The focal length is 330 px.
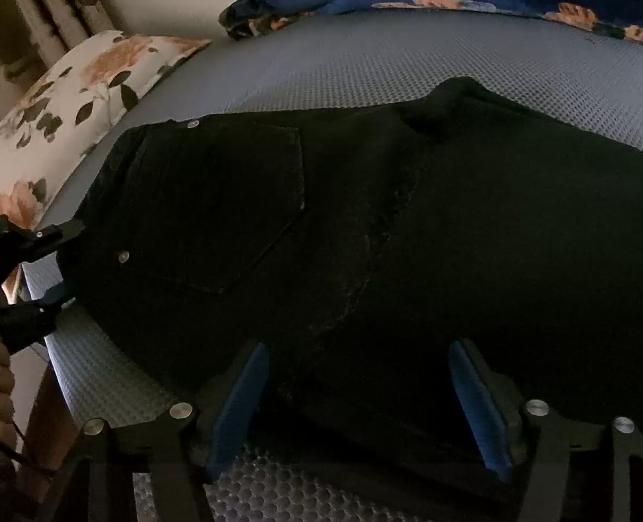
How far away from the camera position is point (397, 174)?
16.1cm

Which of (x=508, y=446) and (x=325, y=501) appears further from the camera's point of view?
(x=325, y=501)

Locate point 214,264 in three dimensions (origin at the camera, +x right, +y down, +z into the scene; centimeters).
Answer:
(-5.9, 0.2, 17.5)

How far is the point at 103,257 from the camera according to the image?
0.21 m

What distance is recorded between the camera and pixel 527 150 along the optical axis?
0.14m

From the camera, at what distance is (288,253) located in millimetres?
163

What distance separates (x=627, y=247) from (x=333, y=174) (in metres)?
0.16

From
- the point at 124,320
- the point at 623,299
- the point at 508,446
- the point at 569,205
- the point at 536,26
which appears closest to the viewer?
the point at 508,446

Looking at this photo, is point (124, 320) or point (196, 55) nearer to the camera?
point (124, 320)

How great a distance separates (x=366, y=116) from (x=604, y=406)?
0.20 m

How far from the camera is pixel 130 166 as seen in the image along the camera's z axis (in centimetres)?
23.7

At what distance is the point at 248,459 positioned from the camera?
115 mm

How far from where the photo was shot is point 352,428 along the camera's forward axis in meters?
0.11

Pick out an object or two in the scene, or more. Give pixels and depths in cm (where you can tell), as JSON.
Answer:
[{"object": "grey textured mattress", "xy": [518, 58], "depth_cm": 21.9}, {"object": "white flowered pillow", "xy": [73, 111]}]

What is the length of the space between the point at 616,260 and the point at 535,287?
0.152ft

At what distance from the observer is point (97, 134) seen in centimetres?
46.7

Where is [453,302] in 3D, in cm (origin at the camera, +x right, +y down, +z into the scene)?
(5.1, 1.6, 12.0)

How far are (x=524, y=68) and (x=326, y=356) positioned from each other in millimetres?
280
